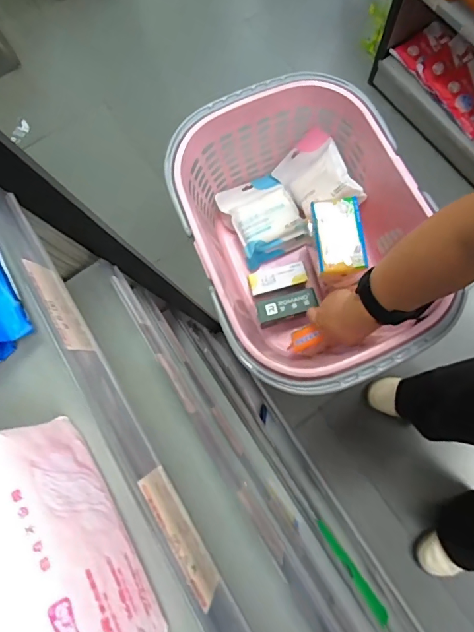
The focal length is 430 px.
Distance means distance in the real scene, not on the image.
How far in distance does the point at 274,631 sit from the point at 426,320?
323mm

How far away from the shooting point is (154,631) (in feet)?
0.62

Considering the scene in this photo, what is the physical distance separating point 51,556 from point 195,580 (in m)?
0.08

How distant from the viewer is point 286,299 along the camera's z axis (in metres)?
0.70

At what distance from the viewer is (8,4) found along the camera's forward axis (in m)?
1.60

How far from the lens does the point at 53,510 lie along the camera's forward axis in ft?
0.54

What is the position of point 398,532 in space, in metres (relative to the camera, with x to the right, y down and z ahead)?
(0.392, 0.466, 1.143)

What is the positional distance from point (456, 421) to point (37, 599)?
885 mm

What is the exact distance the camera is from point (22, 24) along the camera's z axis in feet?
5.45

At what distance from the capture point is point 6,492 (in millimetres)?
153

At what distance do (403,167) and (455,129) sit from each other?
801mm

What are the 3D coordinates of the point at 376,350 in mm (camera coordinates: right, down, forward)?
(166, 24, 511)

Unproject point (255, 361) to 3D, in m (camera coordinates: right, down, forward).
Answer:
(0.026, 0.036, 0.527)

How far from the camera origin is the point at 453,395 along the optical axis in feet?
2.72

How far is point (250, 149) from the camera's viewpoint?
68.1 centimetres

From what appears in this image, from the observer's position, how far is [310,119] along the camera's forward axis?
2.070 ft
